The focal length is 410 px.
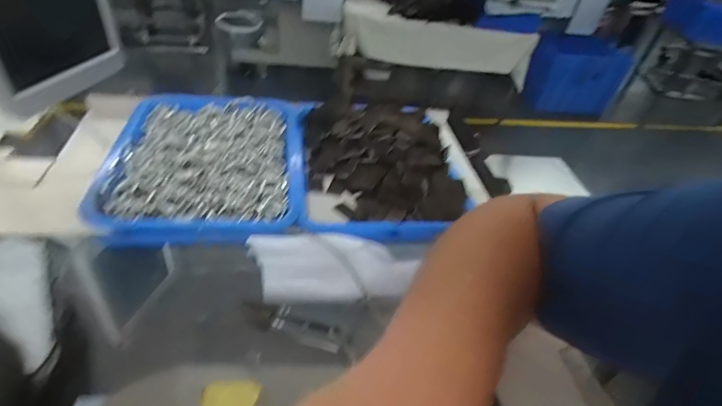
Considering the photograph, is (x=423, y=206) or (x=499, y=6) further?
(x=499, y=6)

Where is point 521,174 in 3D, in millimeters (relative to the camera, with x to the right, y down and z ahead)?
(434, -78, 1098)

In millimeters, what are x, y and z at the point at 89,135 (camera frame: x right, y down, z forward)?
(-339, -84, 507)

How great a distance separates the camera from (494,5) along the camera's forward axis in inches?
75.78

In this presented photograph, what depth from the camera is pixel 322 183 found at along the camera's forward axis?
0.544 meters

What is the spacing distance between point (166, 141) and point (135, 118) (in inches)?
3.18

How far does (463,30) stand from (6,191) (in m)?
1.921

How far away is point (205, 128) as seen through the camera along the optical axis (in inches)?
21.22

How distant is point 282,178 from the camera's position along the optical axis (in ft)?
1.630

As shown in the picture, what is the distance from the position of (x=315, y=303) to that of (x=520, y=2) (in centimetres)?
194.1

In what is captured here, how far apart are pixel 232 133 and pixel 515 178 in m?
0.798

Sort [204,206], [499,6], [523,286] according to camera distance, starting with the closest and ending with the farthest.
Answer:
[523,286]
[204,206]
[499,6]

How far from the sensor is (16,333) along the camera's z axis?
0.278 meters

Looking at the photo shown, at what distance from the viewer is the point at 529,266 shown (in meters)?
0.293

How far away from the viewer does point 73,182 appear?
1.658 feet

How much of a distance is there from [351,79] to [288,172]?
2156 millimetres

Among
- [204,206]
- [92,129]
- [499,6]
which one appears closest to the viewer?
[204,206]

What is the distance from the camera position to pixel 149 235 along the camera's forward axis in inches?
16.19

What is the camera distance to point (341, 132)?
1.884 ft

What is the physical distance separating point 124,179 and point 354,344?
31.7cm

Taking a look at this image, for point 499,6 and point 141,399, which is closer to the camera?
point 141,399

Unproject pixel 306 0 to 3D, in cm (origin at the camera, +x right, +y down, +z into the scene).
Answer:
(-28.4, -105.6, 211.5)
